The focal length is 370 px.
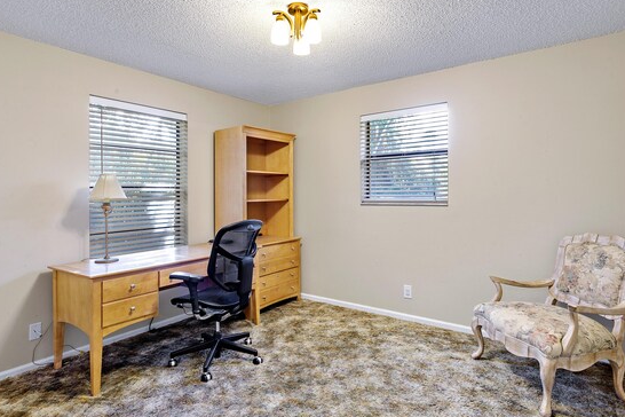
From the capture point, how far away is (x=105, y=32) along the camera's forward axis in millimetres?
2549

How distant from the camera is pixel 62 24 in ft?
7.98

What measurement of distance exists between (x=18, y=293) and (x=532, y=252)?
12.5 ft

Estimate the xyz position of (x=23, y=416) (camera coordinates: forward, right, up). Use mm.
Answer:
(2059, -1605, -1155)

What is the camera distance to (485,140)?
3.10m

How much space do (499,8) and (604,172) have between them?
1391 mm

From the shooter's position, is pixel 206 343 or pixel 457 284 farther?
pixel 457 284

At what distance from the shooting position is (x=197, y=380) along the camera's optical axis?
2.43m

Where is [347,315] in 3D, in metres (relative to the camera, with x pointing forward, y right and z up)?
(3.71, 0.35, -1.08)

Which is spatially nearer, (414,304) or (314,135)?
(414,304)

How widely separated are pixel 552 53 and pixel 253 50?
228 cm

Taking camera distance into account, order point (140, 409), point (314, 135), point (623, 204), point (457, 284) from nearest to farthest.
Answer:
point (140, 409), point (623, 204), point (457, 284), point (314, 135)

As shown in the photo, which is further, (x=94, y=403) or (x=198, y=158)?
(x=198, y=158)

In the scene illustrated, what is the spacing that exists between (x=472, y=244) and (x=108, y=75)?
3407 millimetres

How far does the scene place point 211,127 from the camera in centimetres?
395

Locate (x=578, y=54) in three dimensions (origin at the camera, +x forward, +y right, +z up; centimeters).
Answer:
(268, 194, 112)

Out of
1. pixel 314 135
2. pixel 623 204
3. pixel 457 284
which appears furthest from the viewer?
pixel 314 135

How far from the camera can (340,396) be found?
7.28 ft

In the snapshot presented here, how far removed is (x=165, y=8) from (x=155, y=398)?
234 centimetres

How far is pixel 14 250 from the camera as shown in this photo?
2.58 m

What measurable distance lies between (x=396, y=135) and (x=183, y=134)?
2.12 m

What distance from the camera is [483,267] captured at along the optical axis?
3.14 m

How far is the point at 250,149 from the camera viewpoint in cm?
436
